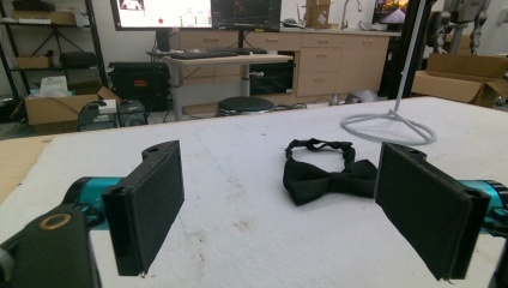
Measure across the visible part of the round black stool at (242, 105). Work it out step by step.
Actual size ≈ 30.9 cm
Endpoints: (218, 107), (273, 103)
Size in the image = √((273 - 218)² + (107 - 103)²) = 55 px
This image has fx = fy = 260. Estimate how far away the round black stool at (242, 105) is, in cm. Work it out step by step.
Distance = focal length × actual size / size in the image = 260 × 30.9 / 55 = 146.1 cm
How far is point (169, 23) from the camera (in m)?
1.581
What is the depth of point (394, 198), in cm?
9.1
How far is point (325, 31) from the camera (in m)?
2.918
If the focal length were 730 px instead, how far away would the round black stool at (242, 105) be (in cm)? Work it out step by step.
Distance = focal length × actual size / size in the image = 730 × 30.9 / 55 = 410.1 cm
